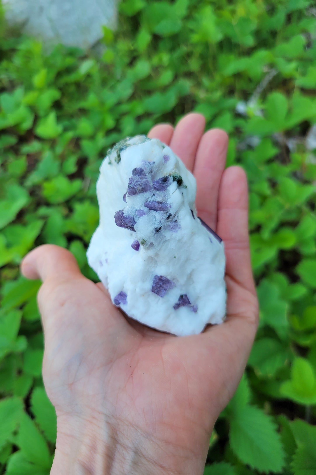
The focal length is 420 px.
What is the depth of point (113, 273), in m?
0.327
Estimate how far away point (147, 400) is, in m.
0.285
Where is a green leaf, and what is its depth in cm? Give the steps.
Location: (256, 440)
Opposite edges: (238, 409), (275, 472)
Span in pixels = √((275 − 238)² + (472 − 409)²) = 73 px
True span ≈ 5.5 cm
Distance = focal length × true span / span in pixels = 420 × 5.5 / 73 = 31.6 cm
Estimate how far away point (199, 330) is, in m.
0.323
